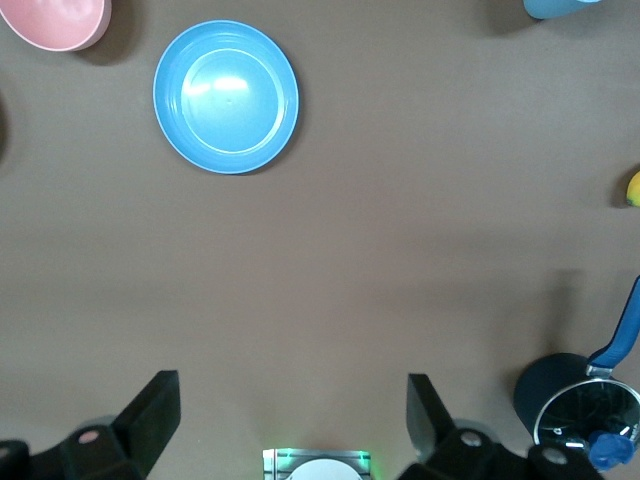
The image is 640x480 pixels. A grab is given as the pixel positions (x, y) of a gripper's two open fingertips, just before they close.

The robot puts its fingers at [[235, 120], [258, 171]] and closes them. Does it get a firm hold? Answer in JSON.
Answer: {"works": true}

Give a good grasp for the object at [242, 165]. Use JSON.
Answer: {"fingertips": [[244, 105], [274, 162]]}

